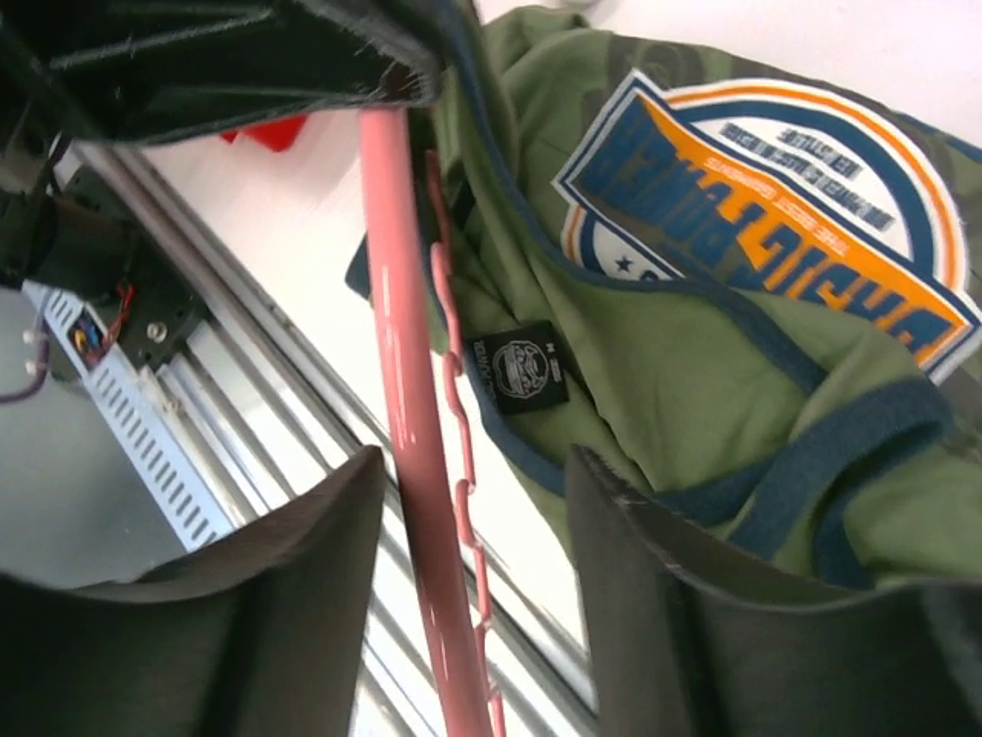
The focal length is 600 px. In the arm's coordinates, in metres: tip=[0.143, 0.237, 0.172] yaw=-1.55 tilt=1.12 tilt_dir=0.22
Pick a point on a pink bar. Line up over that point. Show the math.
Pink bar: at (387, 172)
Where the gripper would land: (476, 455)
Offset right in the picture ≈ -0.012 m
Offset up in the picture ≈ 0.064 m
Picture right, in the arm's axes = (cos(yaw), sin(yaw)) = (cos(-1.55), sin(-1.55)) = (0.021, -1.000)
Picture up, in the arm's axes = (-sin(yaw), cos(yaw)) = (1.000, 0.021)
Move = offset right × picture right + offset up × picture up = -0.012 × (0.021, -1.000) + 0.064 × (1.000, 0.021) = (0.064, 0.013) m
New position = tip + move = (0.143, 0.237) + (0.064, 0.013) = (0.207, 0.250) m
Distance to move = √(0.064² + 0.013²) = 0.065 m
Lined up to begin with (within 0.02 m)? 0.065 ≥ 0.02, so no
